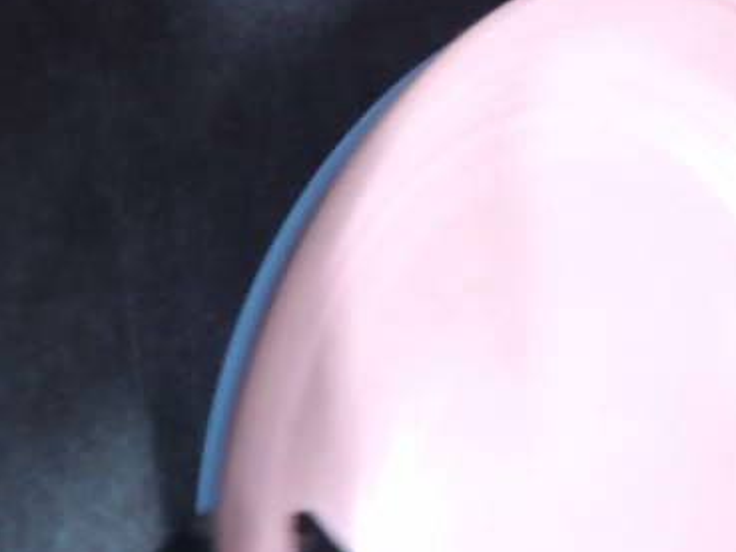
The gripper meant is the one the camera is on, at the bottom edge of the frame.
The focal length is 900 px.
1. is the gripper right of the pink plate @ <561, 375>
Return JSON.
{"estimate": false}
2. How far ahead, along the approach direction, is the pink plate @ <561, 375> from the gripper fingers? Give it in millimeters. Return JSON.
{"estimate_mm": 73}
